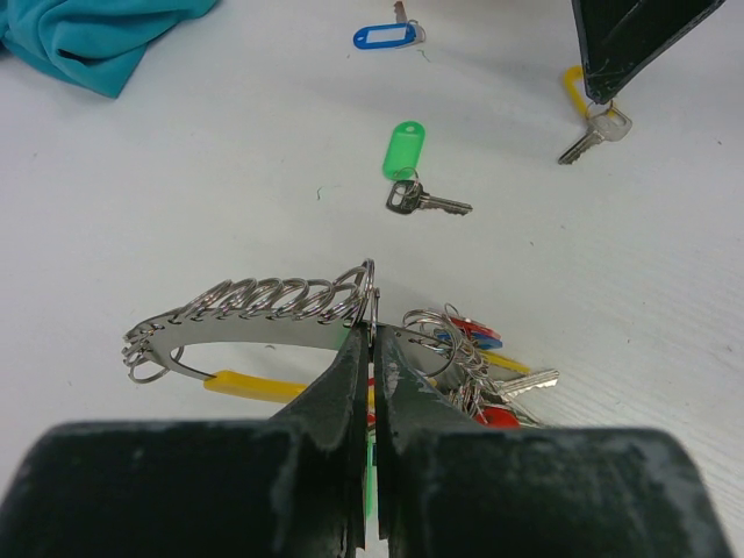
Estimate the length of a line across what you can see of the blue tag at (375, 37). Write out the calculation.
Real size ≈ 4.9 cm
Endpoints: (353, 40), (415, 33)
Apparent size = √((415 - 353)² + (40 - 33)²) = 62 px
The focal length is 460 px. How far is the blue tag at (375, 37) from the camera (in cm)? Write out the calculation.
Depth = focal length × real size / apparent size = 460 × 4.9 / 62 = 36.4 cm
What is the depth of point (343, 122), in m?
0.317
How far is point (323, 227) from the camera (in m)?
0.284
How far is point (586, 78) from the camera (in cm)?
23.8
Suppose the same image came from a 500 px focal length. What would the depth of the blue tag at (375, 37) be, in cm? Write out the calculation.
Depth = focal length × real size / apparent size = 500 × 4.9 / 62 = 39.5 cm
